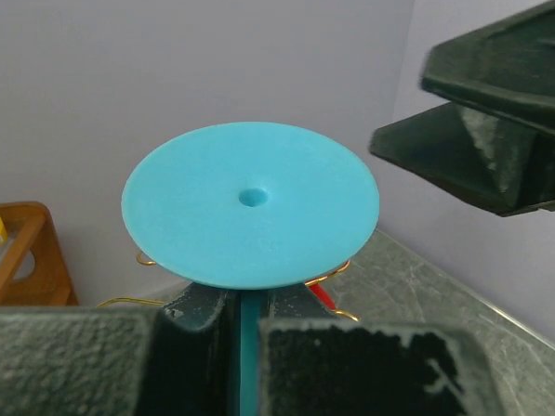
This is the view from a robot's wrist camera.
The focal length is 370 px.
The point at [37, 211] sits 493 mm from the camera.
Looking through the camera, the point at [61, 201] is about 600 mm away.
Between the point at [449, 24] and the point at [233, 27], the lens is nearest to the point at [233, 27].
